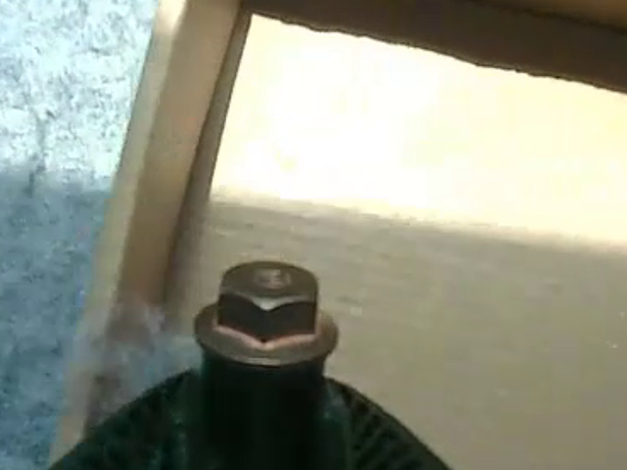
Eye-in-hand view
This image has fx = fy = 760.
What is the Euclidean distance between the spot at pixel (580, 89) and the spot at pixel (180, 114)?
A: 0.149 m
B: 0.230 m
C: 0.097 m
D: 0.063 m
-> C
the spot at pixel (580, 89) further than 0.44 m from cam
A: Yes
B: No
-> B
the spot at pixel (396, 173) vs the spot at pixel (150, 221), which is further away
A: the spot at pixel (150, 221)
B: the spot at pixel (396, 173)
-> B
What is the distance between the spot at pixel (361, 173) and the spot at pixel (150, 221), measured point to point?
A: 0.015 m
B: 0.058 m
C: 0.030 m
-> B
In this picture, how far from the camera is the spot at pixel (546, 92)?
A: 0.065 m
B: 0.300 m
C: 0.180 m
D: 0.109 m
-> C
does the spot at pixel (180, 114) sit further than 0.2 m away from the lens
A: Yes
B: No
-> B
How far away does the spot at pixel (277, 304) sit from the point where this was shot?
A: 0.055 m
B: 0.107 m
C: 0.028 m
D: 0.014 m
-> B
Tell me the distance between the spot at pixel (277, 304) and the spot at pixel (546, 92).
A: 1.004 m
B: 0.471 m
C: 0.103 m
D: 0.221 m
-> C
